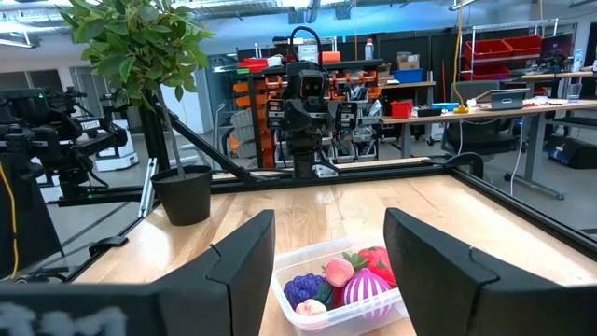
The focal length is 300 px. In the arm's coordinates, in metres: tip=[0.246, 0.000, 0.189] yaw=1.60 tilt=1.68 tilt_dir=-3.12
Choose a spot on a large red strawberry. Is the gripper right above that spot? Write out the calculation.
Large red strawberry: at (374, 253)
Spot straight below the gripper: below the picture
Gap right in the picture ≈ 0.065 m
Gap up in the picture ≈ 0.218 m
Picture right, in the arm's axes = (cos(yaw), sin(yaw)) = (cos(1.60), sin(1.60)) = (-0.029, 1.000)
Picture up, in the arm's axes = (-sin(yaw), cos(yaw)) = (-1.000, -0.029)
Move = gap right * picture right + gap up * picture up = 0.065 * (-0.029, 1.000) + 0.218 * (-1.000, -0.029) = (-0.220, 0.059) m
Goal = tip + move = (0.246, 0.000) + (-0.220, 0.059) = (0.026, 0.059) m
Distance to move = sqrt((-0.220)^2 + 0.059^2) = 0.228 m
Lined up (within 0.02 m)? 0.228 >= 0.02, so no
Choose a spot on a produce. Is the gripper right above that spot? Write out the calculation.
Produce: at (339, 267)
Spot straight below the gripper: below the picture
Gap right in the picture ≈ 0.019 m
Gap up in the picture ≈ 0.185 m
Picture right, in the arm's axes = (cos(yaw), sin(yaw)) = (cos(1.60), sin(1.60)) = (-0.029, 1.000)
Picture up, in the arm's axes = (-sin(yaw), cos(yaw)) = (-1.000, -0.029)
Move = gap right * picture right + gap up * picture up = 0.019 * (-0.029, 1.000) + 0.185 * (-1.000, -0.029) = (-0.186, 0.014) m
Goal = tip + move = (0.246, 0.000) + (-0.186, 0.014) = (0.060, 0.014) m
Distance to move = sqrt((-0.186)^2 + 0.014^2) = 0.187 m
Lined up (within 0.02 m)? 0.187 >= 0.02, so no
